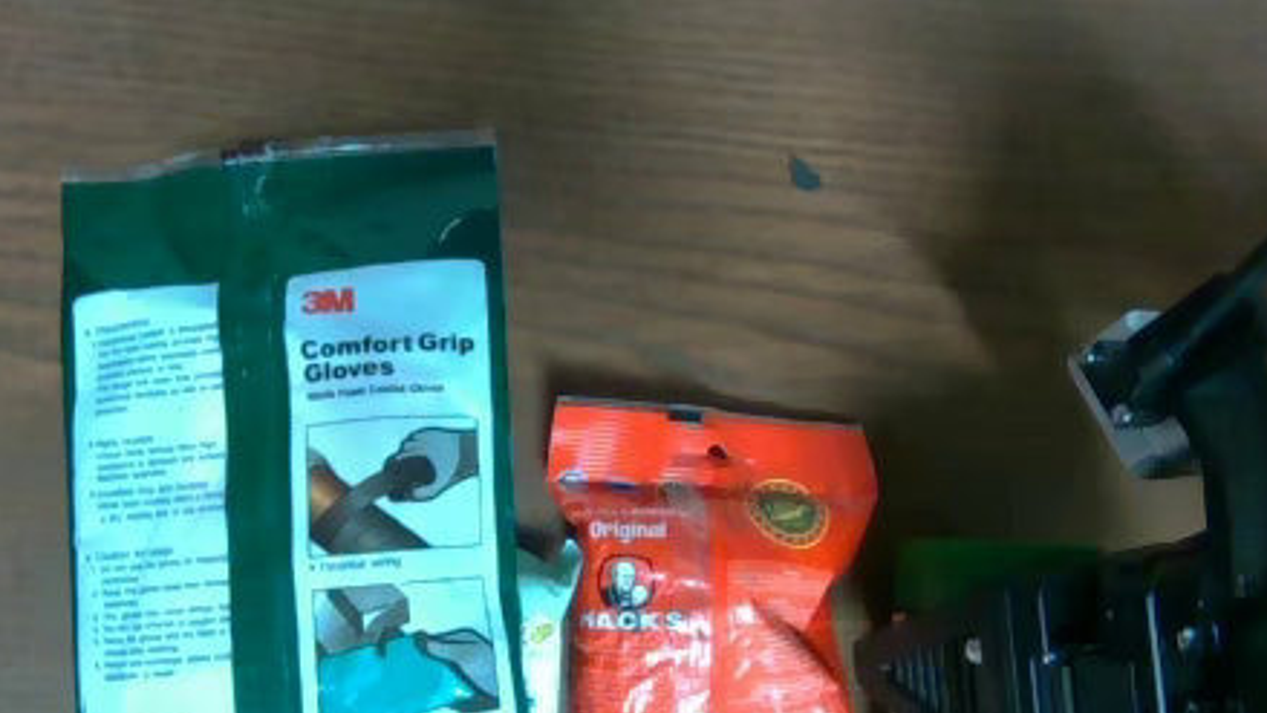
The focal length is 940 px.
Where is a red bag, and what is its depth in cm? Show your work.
Pixel: (708, 648)
Edge pixels: (573, 656), (839, 651)
Span in pixels = sqrt((839 - 573)**2 + (656 - 651)**2) = 266 px
True span ~ 8.9 cm
Distance = focal length * true span / span in pixels = 940 * 8.9 / 266 = 31.5 cm
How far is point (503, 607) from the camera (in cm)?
27.5
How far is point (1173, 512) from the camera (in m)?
0.372
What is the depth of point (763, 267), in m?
0.345
